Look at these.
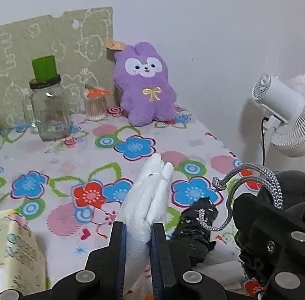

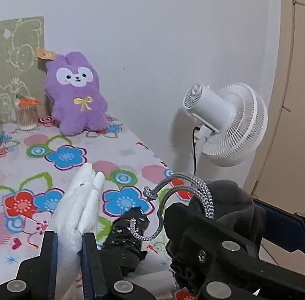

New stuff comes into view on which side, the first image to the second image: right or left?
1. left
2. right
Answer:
2. right
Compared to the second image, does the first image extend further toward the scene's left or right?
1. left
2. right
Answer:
1. left
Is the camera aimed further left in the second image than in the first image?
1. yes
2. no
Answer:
2. no
